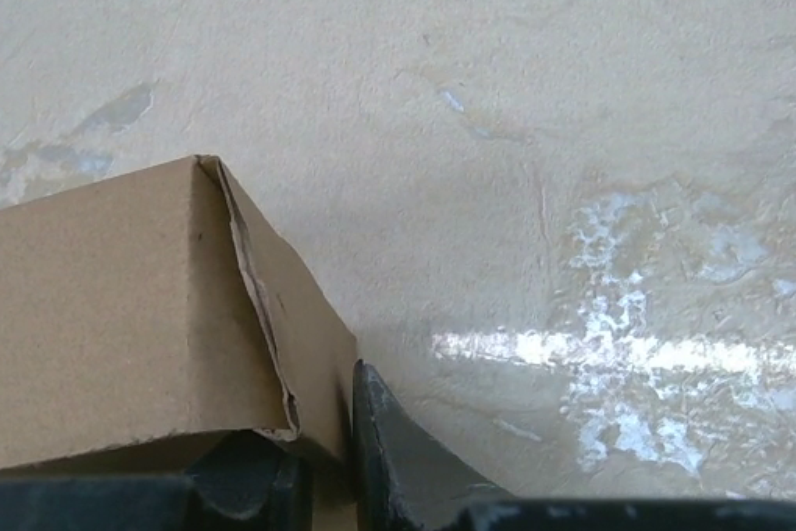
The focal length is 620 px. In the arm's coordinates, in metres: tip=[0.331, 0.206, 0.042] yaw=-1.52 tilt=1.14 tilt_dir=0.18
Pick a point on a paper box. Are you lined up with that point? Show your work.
Paper box: pixel (135, 310)
Going straight down, the gripper lands at: (334, 378)
Gap right in the picture ~ -0.012 m
Gap up in the picture ~ 0.003 m
Picture right, in the arm's axes = (cos(yaw), sin(yaw)) = (cos(-1.52), sin(-1.52)) = (0.051, -0.999)
Picture up, in the arm's axes = (-sin(yaw), cos(yaw)) = (0.999, 0.051)
Move = gap right * picture right + gap up * picture up = -0.012 * (0.051, -0.999) + 0.003 * (0.999, 0.051) = (0.002, 0.012) m
Target = tip + move = (0.331, 0.206) + (0.002, 0.012) = (0.333, 0.218) m
Distance to move = sqrt(0.002**2 + 0.012**2) = 0.012 m
Lined up (within 0.02 m)? 0.012 < 0.02, so yes
